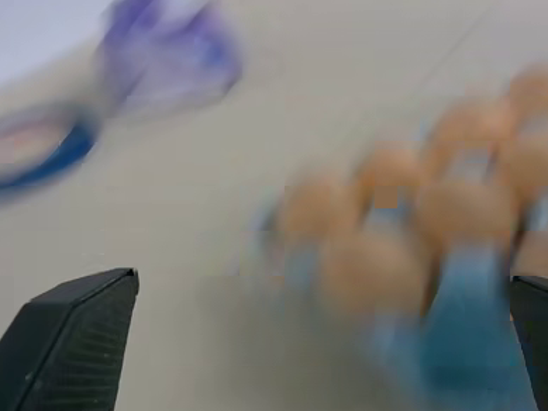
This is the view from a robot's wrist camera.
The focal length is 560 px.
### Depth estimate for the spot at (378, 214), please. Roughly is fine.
about 221 mm

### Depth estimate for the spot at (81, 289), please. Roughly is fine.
about 84 mm

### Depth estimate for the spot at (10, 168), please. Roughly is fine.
about 424 mm

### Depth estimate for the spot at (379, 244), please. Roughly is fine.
about 193 mm

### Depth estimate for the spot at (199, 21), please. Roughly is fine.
about 458 mm

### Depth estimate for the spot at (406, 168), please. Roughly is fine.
about 241 mm

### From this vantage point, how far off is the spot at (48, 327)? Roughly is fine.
about 71 mm

